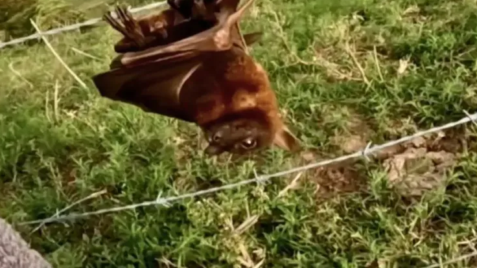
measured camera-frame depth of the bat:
163 cm
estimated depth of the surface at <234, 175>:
236 cm
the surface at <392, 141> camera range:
234 cm
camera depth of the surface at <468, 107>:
243 cm
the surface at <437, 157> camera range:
234 cm
